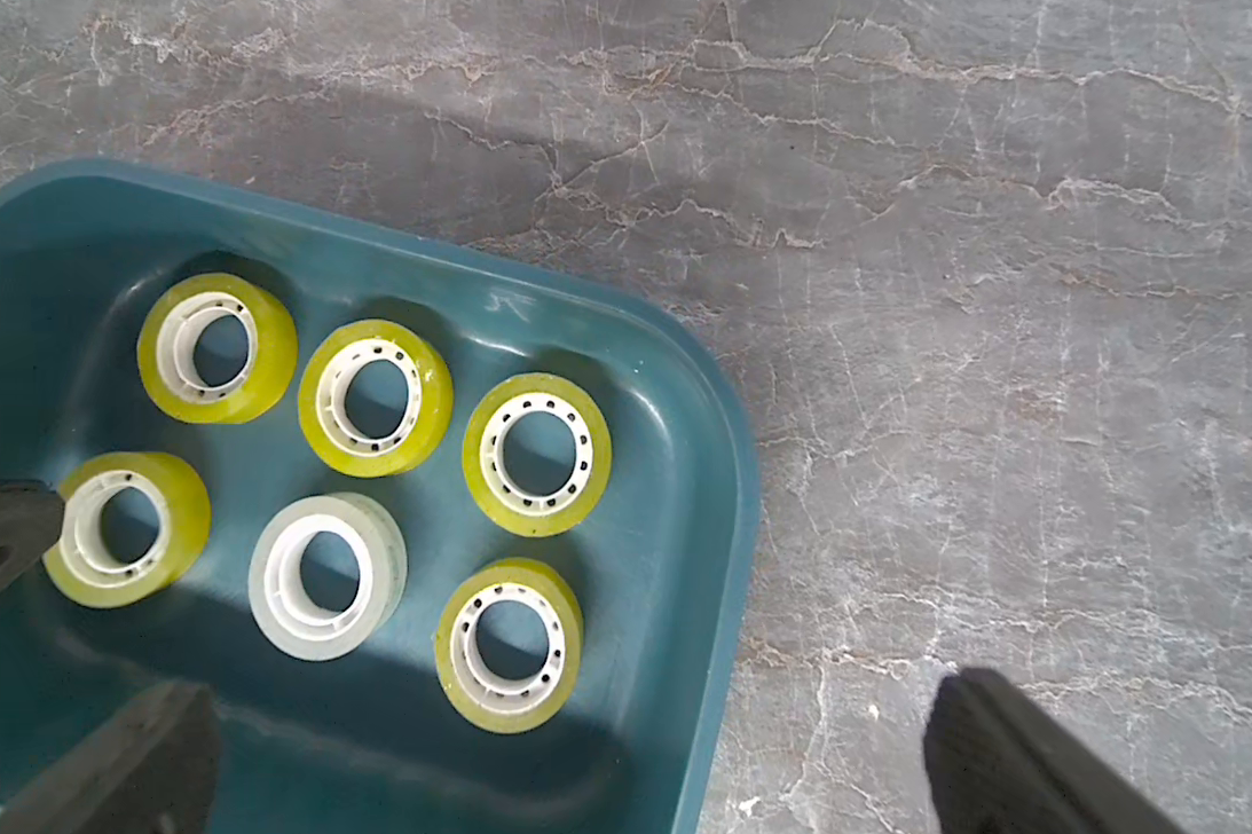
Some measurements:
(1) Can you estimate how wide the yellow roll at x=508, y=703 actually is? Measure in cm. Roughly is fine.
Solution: 5 cm
